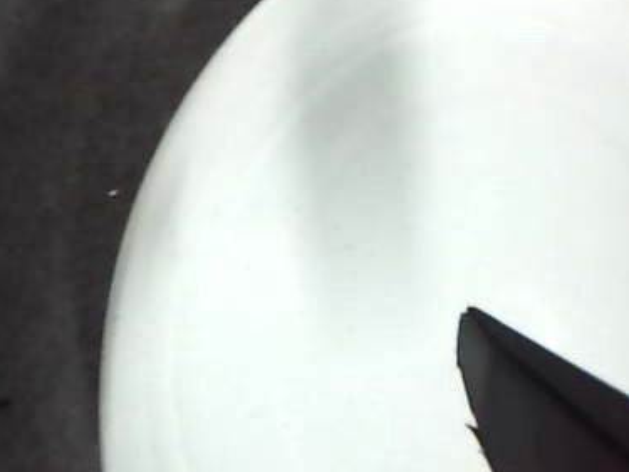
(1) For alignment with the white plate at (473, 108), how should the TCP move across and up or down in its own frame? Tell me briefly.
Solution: Shift it 6.2cm to the right and 1.7cm up.
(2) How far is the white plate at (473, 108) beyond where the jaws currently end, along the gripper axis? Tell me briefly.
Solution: Around 6.8cm forward.
